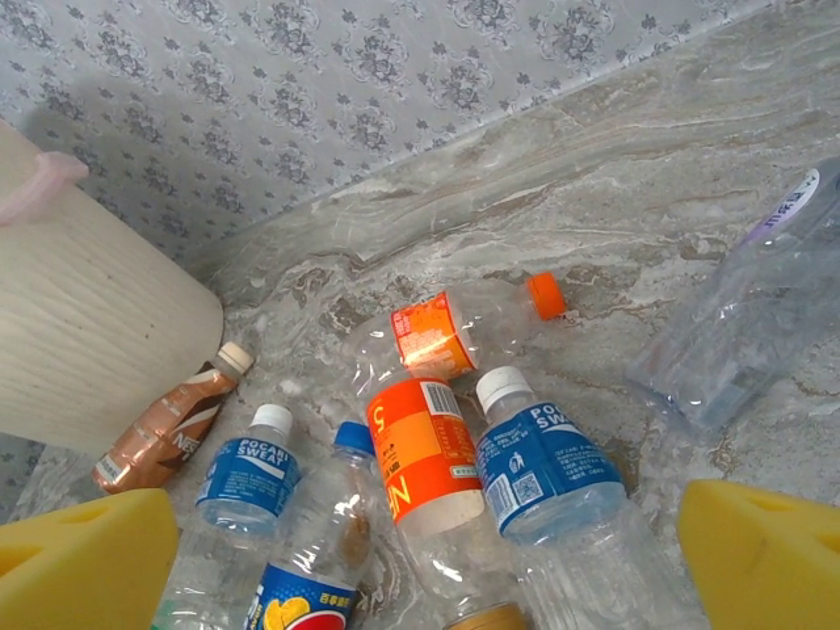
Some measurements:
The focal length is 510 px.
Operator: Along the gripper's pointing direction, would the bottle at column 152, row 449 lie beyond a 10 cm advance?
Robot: yes
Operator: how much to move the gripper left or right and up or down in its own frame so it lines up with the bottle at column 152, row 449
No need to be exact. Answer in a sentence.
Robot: The gripper should go 24 cm to the left and 22 cm down.
